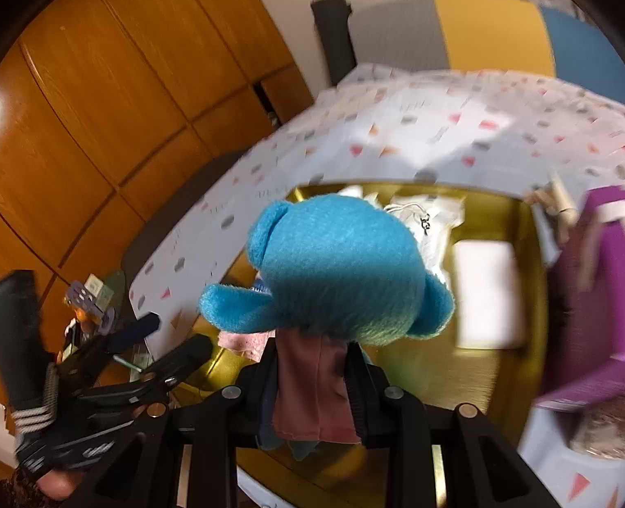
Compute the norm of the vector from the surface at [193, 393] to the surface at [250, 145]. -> ~1144 millimetres
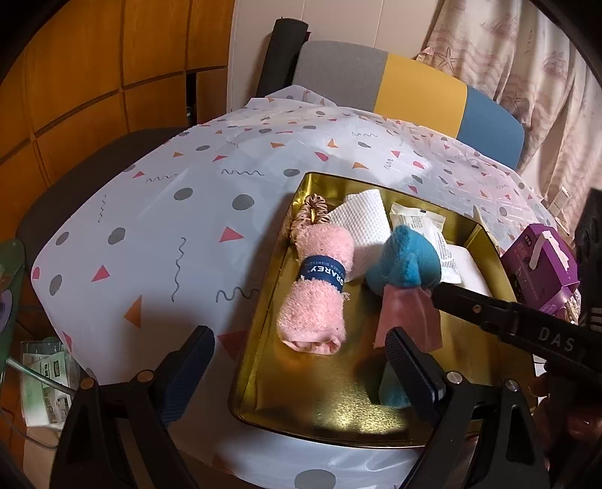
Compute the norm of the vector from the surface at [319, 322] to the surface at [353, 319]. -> ~60 millimetres
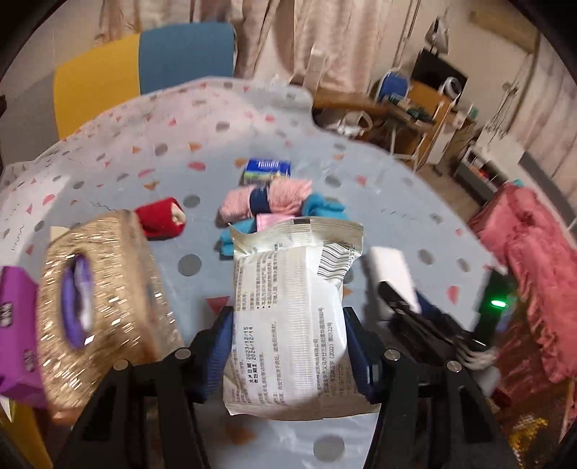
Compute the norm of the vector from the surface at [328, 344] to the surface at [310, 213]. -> ~165 millimetres
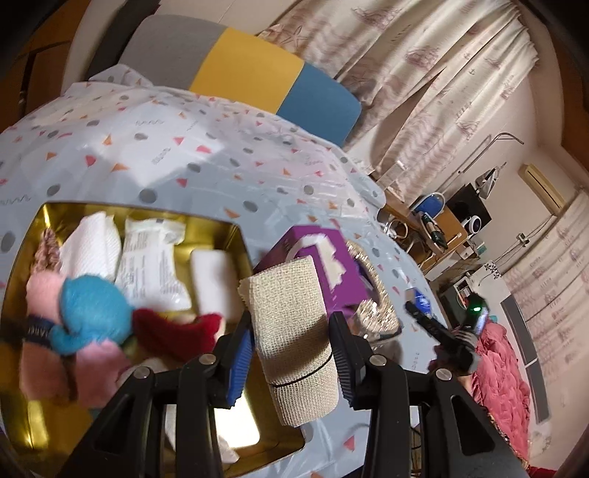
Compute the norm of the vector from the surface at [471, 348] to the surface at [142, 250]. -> ~459 millimetres
